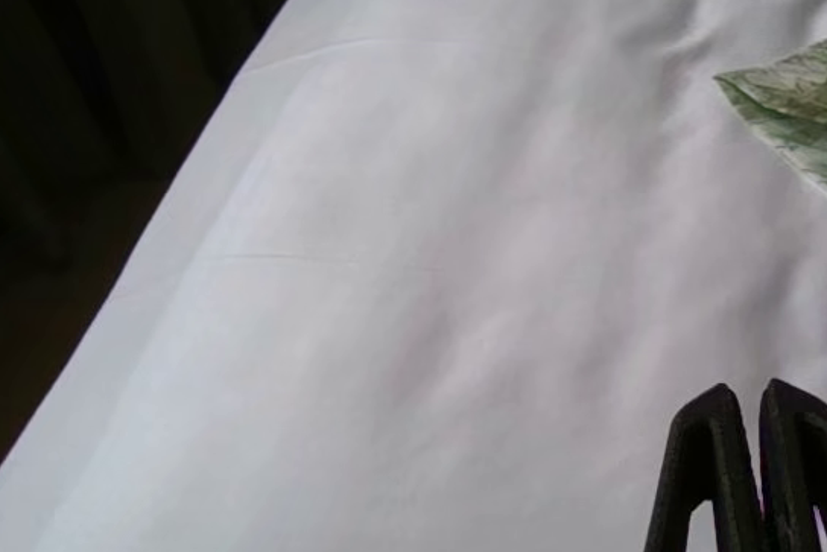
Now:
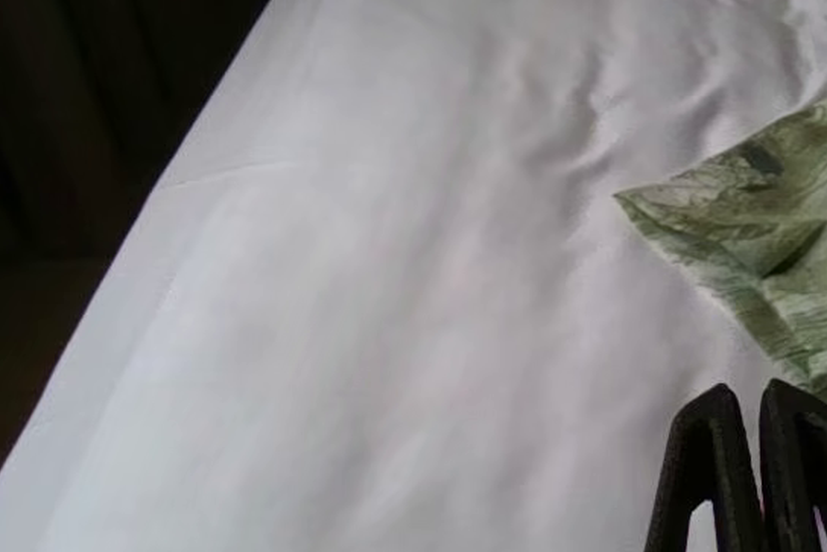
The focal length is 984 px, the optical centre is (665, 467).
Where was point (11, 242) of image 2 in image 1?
[110, 164]
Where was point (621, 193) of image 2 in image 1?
[722, 75]
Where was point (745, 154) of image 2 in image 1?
out of view
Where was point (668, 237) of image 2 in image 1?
[771, 123]
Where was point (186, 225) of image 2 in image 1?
[268, 99]
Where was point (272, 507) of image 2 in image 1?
[348, 379]
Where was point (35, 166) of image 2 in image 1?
[134, 88]
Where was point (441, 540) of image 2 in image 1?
[523, 420]
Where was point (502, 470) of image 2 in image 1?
[589, 352]
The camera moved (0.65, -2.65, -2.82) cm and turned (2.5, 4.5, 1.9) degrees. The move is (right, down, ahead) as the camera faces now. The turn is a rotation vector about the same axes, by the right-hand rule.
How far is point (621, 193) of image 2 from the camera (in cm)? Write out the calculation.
In image 1: (722, 75)
Lens distortion: small
Corrected for the turn = (722, 75) rotated by (-2.5, -4.5, -1.9) degrees = (632, 124)
Parallax in y = 124 - 193 = -69 px
Pixels from centre = 124 - 467 = -343 px
Depth = (focal length × move down - pixels from centre × move ahead) / parallax = (984 × (-2.65) - (-343) × (-2.82)) / (-69) = (-2607.6 - 967.26) / (-69) = -3574.86 / (-69) = 51.8 cm
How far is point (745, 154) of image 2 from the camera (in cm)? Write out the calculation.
In image 1: out of view, so can't triangulate
Depth by eye ≈ 56.6 cm
